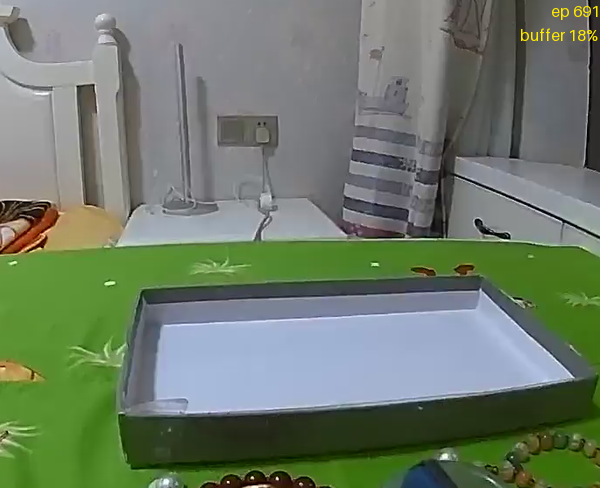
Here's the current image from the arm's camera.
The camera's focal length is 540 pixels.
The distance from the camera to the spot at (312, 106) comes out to 1.58 m.
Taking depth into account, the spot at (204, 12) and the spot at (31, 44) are 0.51 m apart.
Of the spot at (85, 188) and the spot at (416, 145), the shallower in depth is the spot at (416, 145).
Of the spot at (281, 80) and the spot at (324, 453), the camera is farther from the spot at (281, 80).
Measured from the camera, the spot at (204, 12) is 1.45 m away.
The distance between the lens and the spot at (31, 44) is 1.36 m.
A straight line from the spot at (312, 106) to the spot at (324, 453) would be 1.40 m long.
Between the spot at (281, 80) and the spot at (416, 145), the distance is 0.55 m.
